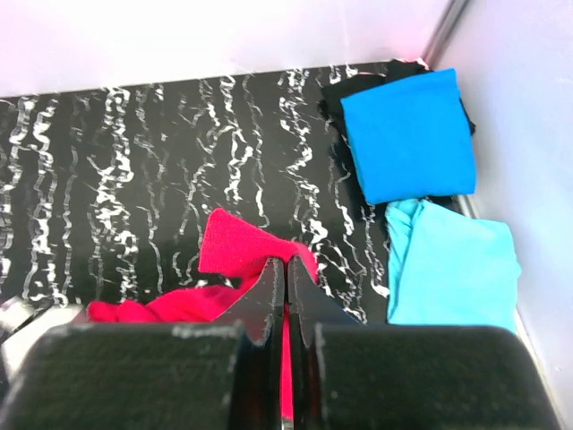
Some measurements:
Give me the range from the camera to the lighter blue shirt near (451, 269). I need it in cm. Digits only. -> 54.0
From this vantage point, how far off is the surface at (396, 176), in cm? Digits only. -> 56.5
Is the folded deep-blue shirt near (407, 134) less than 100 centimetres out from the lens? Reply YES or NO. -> YES
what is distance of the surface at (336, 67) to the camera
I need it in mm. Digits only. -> 727
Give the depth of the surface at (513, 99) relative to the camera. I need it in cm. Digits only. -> 53.9
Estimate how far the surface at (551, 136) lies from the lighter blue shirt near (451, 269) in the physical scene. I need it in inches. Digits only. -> 9.1
